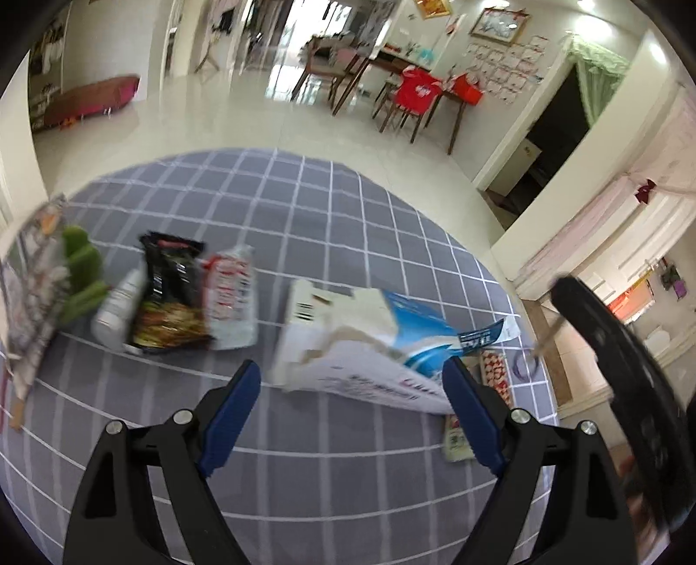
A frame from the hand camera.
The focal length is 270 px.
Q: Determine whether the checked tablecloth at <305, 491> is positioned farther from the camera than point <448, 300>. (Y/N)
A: N
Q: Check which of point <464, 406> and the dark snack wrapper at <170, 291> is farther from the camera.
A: the dark snack wrapper at <170, 291>
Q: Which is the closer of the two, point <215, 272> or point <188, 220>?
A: point <215, 272>
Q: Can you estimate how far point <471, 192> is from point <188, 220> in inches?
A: 96.8 inches
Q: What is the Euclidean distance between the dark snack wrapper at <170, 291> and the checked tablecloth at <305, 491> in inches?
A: 4.9 inches
